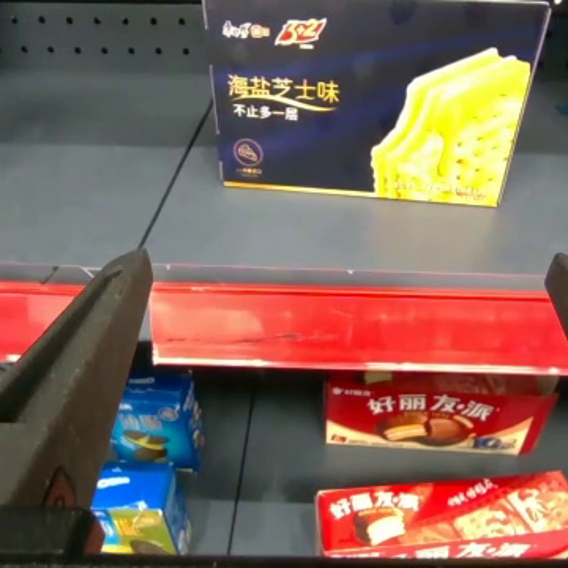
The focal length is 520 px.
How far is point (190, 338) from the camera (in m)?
0.257
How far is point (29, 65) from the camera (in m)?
0.498
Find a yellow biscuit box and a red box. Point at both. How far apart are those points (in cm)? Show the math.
Yellow biscuit box: at (373, 87), depth ≈ 29.9 cm
Red box: at (502, 518), depth ≈ 47.1 cm
Gap across the image ≈ 35.8 cm
Depth gap = 47.1 - 29.9 = 17.2 cm
Distance = √(gap across the image² + depth gap²) = √(35.8² + 17.2²) = 39.7 cm
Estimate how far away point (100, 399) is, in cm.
9.2
